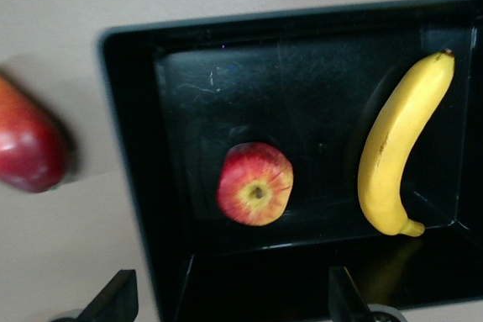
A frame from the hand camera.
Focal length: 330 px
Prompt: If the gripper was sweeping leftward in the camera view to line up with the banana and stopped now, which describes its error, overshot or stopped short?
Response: Overshot.

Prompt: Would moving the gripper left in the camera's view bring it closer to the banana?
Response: No.

